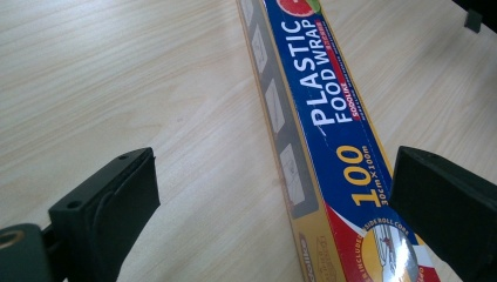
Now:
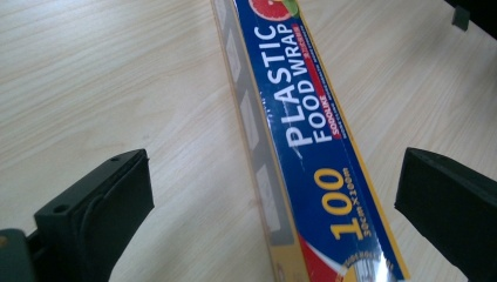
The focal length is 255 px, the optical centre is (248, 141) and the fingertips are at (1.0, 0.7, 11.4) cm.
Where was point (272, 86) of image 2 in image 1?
[298, 73]
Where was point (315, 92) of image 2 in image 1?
[337, 79]
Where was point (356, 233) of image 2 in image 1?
[375, 201]
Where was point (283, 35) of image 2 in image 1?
[307, 29]
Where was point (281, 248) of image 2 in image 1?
[305, 217]
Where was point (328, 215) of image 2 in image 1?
[350, 185]
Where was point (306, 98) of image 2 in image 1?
[328, 84]
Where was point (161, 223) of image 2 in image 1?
[193, 196]
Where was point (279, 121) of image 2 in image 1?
[305, 103]
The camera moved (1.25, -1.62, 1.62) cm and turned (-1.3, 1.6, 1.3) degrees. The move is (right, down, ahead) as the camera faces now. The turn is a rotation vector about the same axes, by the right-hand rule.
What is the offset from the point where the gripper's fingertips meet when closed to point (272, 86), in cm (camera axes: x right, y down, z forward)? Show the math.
In image 1: (298, 73)
Lens distortion: small
With the camera's turn undone = (298, 73) rotated by (1.3, -1.6, -1.3) degrees = (289, 66)
Disparity in y = 66 - 86 = -20 px
Pixels from centre = 66 - 141 = -75 px
Depth = (focal length * move down - pixels from centre * move ahead) / disparity = (255 * (-1.62) - (-75) * 1.62) / (-20) = (-413.1 - (-121.5)) / (-20) = -291.6 / (-20) = 14.6 cm
Right of the camera = (x - centre x) * depth / focal length = (272 - 248) * 14.6 / 255 = 1.4 cm
Down from the camera = (y - centre y) * depth / focal length = (86 - 141) * 14.6 / 255 = -3.1 cm
Offset = (right, down, depth) - fingertips = (1.4, -3.1, 14.6) - (1.0, 0.7, 11.4) = (0.4, -3.8, 3.2) cm
If I closed now, would that point be between the fingertips? no
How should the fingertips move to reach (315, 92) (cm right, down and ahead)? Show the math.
In image 1: (337, 79)
Lens distortion: small
With the camera's turn undone = (337, 79) rotated by (1.3, -1.6, -1.3) degrees = (328, 72)
Disparity in y = 72 - 92 = -20 px
Pixels from centre = 72 - 141 = -69 px
Depth = (focal length * move down - pixels from centre * move ahead) / disparity = (255 * (-1.62) - (-69) * 1.62) / (-20) = (-413.1 - (-111.78)) / (-20) = -301.32 / (-20) = 15.1 cm
Right of the camera = (x - centre x) * depth / focal length = (315 - 248) * 15.1 / 255 = 4.0 cm
Down from the camera = (y - centre y) * depth / focal length = (92 - 141) * 15.1 / 255 = -2.9 cm
Offset = (right, down, depth) - fingertips = (4.0, -2.9, 15.1) - (1.0, 0.7, 11.4) = (3.0, -3.6, 3.7) cm
If I closed now, would that point be between the fingertips? no
